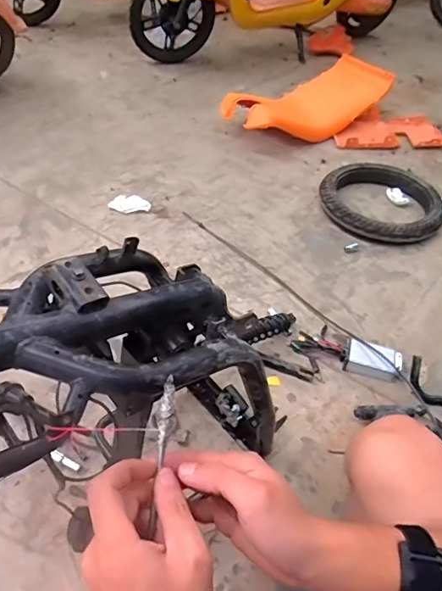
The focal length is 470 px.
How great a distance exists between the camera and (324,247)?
50.08 inches

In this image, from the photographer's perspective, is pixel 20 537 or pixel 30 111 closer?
pixel 20 537

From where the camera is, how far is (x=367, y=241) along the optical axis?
1.27 metres

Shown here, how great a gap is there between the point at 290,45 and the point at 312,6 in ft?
0.53

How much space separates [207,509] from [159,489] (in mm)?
80

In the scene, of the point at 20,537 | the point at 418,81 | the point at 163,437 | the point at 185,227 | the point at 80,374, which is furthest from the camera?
the point at 418,81

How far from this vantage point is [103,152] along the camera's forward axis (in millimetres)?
1503

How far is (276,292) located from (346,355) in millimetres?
245

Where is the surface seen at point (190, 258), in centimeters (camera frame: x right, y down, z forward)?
(-7.9, -9.7, 123.5)

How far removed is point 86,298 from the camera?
46.8 cm

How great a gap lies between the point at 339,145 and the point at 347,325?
699mm

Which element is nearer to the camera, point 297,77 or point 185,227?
point 185,227

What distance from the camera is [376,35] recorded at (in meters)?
2.02

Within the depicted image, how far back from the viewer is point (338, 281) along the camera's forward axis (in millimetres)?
1205

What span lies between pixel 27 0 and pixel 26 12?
52 millimetres

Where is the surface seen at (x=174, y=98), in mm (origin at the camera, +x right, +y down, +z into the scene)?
(-171, -717, 1719)

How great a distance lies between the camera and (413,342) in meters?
1.09

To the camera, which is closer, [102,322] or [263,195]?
[102,322]

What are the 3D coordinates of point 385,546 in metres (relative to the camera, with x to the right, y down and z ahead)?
(0.114, 0.174, 0.328)

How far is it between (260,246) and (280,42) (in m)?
1.14

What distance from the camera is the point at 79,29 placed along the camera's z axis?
2.15m

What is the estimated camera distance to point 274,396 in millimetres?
973

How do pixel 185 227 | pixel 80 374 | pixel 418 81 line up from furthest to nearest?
1. pixel 418 81
2. pixel 185 227
3. pixel 80 374
